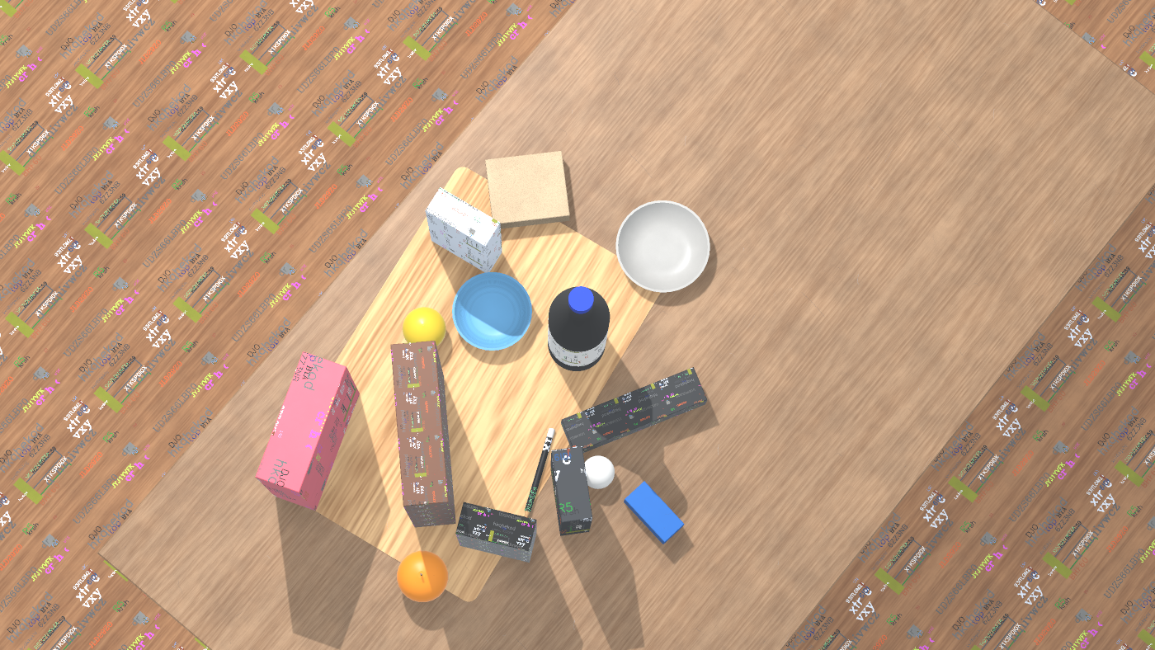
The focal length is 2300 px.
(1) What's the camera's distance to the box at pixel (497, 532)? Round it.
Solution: 9 ft.
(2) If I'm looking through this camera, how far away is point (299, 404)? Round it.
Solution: 9 ft.
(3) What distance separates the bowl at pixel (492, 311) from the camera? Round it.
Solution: 10 ft.
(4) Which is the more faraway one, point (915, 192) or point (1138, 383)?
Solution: Point (1138, 383).
